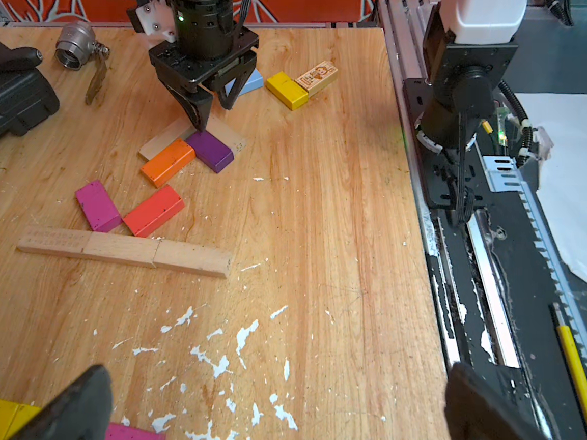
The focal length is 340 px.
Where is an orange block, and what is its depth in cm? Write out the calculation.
Pixel: (177, 155)
Opposite edges: (149, 178), (188, 145)
Apparent size = √((188 - 149)² + (178 - 145)²) = 51 px
Real size ≈ 5.9 cm
Depth = focal length × real size / apparent size = 340 × 5.9 / 51 = 39.3 cm
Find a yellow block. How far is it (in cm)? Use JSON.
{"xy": [286, 89], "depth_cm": 47.5}
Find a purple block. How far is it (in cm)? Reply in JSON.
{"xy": [93, 198], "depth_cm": 39.0}
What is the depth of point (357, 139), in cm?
44.1
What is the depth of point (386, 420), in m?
0.278
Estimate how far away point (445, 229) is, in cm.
37.3
